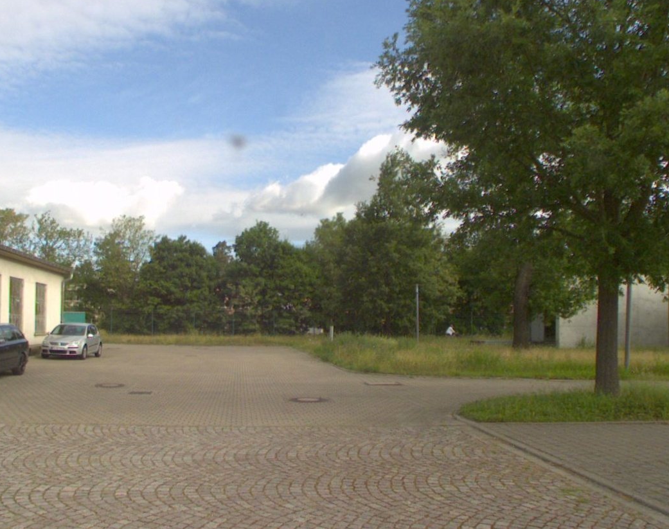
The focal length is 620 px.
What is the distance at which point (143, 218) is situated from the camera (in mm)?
58465

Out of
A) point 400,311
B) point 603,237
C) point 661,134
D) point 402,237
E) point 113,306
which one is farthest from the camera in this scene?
point 113,306

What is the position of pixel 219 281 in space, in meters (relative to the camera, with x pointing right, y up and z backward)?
(-11.81, -1.68, -60.83)

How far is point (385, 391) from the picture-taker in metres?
14.6

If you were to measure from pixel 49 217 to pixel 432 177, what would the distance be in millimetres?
52528

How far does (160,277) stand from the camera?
190ft

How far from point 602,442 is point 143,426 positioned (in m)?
5.93

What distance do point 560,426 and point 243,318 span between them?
51.2 m

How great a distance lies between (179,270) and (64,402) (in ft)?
153

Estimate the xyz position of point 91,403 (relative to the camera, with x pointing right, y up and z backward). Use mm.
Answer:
(-4828, -2679, -11445)

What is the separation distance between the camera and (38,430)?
7.83m

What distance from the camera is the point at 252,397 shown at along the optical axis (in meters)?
12.8

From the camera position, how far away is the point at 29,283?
81.5ft

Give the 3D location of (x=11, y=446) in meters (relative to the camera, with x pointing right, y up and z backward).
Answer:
(-3.91, -2.15, -6.81)

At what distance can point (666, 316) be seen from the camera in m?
39.1

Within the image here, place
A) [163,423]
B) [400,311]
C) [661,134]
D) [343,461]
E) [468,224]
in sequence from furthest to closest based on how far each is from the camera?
1. [400,311]
2. [468,224]
3. [163,423]
4. [661,134]
5. [343,461]

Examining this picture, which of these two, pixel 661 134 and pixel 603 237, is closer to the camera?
pixel 661 134

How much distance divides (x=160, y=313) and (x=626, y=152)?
5122 centimetres

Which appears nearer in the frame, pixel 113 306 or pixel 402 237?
pixel 402 237

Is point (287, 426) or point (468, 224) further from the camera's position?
point (468, 224)

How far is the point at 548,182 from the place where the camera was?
1185 centimetres

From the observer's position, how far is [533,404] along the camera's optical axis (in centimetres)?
1048

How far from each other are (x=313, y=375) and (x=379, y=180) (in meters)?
7.39
